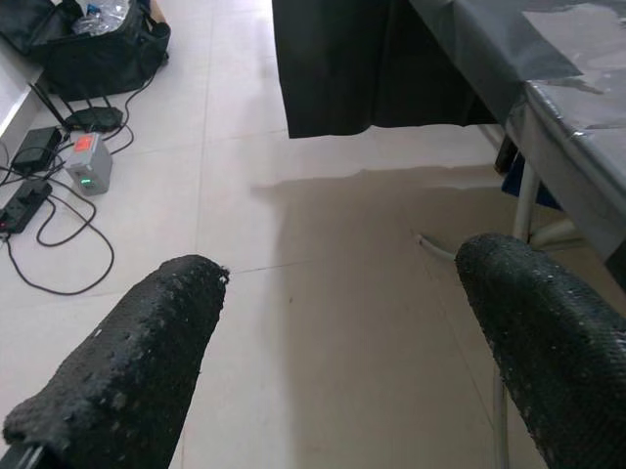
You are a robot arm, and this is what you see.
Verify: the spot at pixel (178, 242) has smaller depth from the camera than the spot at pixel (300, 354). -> no
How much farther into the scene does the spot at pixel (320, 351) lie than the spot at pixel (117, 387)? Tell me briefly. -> 30.8 in more distance.
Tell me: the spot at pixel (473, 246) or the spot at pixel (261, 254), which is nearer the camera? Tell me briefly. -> The spot at pixel (473, 246) is in front.
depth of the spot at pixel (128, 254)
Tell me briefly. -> 40.7 in from the camera.
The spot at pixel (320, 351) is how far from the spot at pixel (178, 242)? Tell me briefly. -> Around 18.7 in, point to point.
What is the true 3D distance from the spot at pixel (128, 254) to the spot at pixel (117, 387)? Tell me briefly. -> Around 42.2 in.
